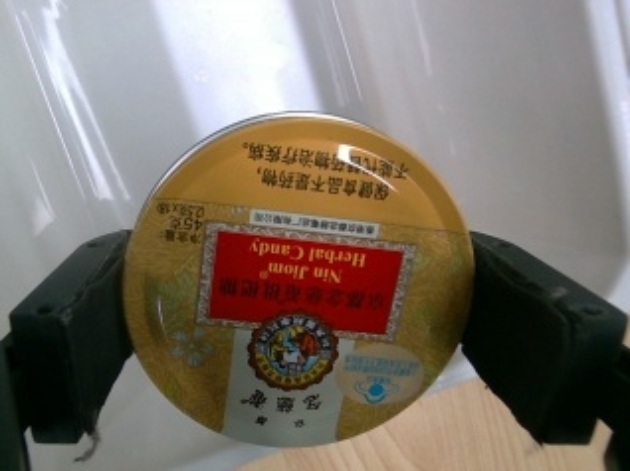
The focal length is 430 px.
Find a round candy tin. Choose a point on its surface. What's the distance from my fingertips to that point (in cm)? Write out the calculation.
Where the fingertips would meet: at (290, 258), depth ≈ 11.2 cm
Round candy tin: at (300, 270), depth ≈ 8.2 cm
Forward = object depth − fingertip depth = 8.2 − 11.2 = -3.0 cm
Right of the fingertips ≈ -0.1 cm
Down from the fingertips ≈ 0.1 cm
Total distance = √(forward² + right² + down²) = √((-3.0)² + (-0.1)² + 0.1²) = 3.0 cm
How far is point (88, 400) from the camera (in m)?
0.072
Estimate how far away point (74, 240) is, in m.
0.213
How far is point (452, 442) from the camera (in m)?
0.250
